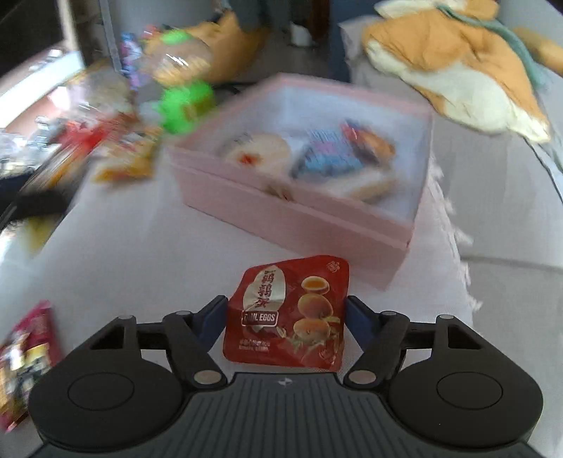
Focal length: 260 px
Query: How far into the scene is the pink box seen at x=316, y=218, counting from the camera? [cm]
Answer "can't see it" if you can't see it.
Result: About 16.2 centimetres.
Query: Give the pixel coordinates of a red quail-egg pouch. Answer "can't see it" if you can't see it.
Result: x=289, y=313
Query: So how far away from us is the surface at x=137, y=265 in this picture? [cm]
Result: It's about 20.1 centimetres away.
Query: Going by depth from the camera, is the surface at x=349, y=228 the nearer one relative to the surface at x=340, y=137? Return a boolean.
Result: True
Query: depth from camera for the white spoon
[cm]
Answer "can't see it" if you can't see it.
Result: can't see it
